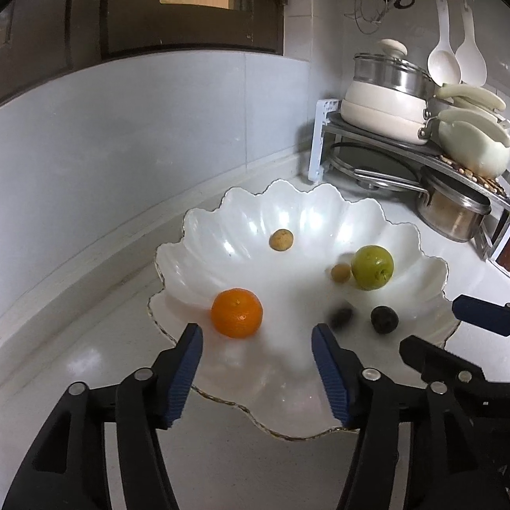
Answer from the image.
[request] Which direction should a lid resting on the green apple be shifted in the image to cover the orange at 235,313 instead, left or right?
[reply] left
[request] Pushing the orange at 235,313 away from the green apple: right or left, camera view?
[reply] left
